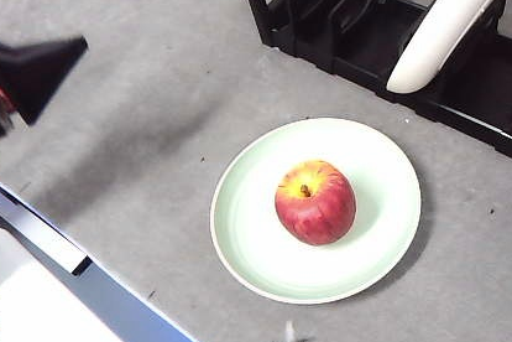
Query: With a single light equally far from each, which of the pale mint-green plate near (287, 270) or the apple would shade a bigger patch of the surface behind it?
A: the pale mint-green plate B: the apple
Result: A
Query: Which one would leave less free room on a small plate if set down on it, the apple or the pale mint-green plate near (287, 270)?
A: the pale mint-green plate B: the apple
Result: A
